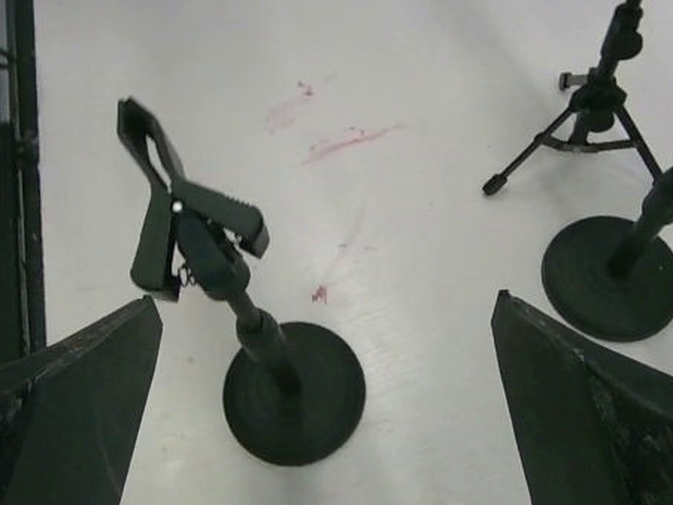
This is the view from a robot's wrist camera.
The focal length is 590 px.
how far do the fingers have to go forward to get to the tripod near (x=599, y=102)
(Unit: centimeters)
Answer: 29.8
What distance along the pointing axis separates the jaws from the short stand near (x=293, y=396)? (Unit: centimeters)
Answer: 11.2
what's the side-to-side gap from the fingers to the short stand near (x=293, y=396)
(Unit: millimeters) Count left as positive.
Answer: +35
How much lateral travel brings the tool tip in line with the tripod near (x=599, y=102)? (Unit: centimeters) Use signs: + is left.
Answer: -20.8
